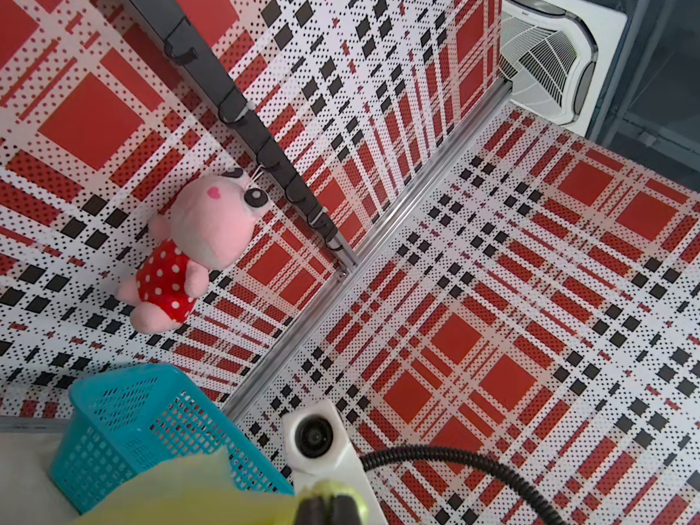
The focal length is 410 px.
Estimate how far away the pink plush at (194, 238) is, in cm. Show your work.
Real span ≈ 20.4 cm
Endpoints: (130, 314), (248, 176)
Apparent span = √((248 − 130)² + (314 − 176)²) = 182 px
Depth = focal length × real span / apparent span = 410 × 20.4 / 182 = 46.0 cm
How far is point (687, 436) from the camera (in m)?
0.618
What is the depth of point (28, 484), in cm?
45.7
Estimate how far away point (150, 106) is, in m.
0.423
